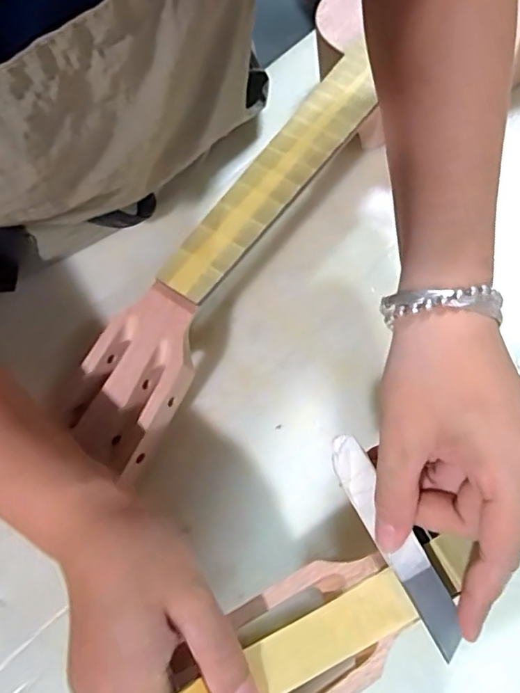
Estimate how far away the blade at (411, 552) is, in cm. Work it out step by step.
Opposite edges: (335, 438), (458, 645)
Real size ≈ 11.0 cm
Size in the image = √((458 - 335)² + (645 - 438)²) = 241 px
Focal length ≈ 550 px
Distance from the camera = focal length · real size / size in the image = 550 · 11.0 / 241 = 25.1 cm
